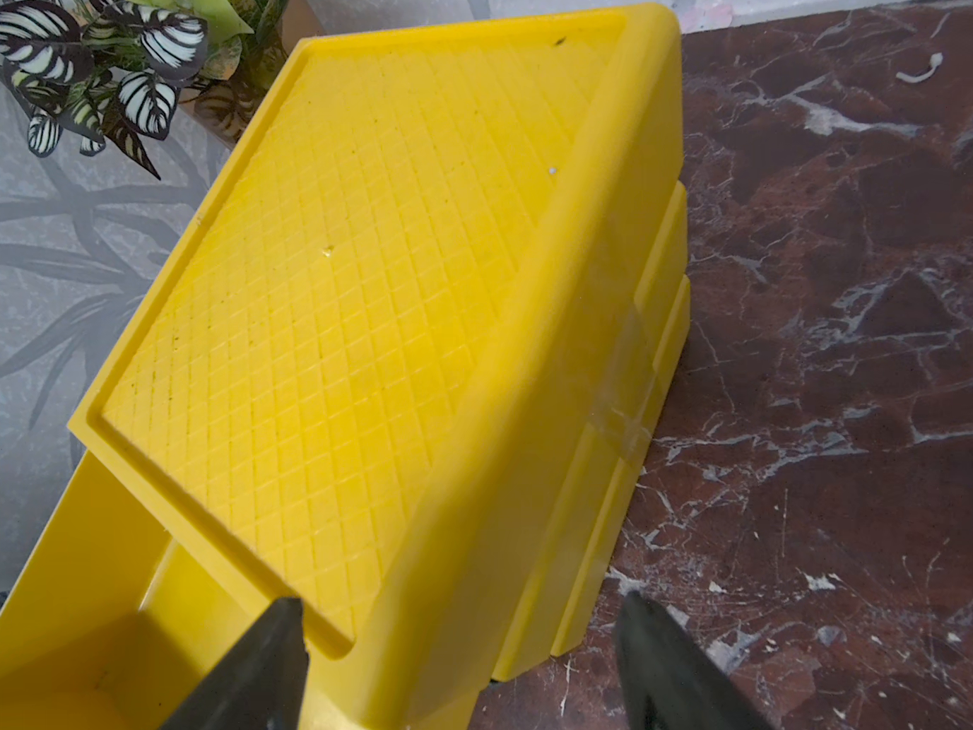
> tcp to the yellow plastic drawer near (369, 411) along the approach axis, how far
0.056 m.
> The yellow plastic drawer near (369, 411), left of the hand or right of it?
For the yellow plastic drawer near (369, 411), it's left.
